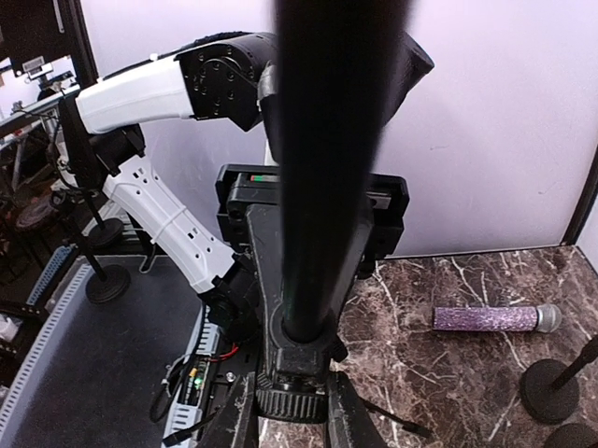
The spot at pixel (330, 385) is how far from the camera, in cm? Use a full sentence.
Along the camera's viewing axis, the spot at pixel (330, 385) is 8.2 cm out.
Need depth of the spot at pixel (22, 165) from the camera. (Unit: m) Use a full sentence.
The z-distance from the camera to the spot at pixel (22, 165) is 2.599 m.
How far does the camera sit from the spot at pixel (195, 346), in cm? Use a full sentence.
Measured from the camera, the spot at pixel (195, 346) is 44.9 cm away.
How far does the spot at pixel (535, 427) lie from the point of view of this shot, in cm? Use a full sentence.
The z-distance from the camera to the spot at pixel (535, 427) is 29.4 cm.
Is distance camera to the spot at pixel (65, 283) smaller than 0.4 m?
no
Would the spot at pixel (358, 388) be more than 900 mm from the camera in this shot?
no
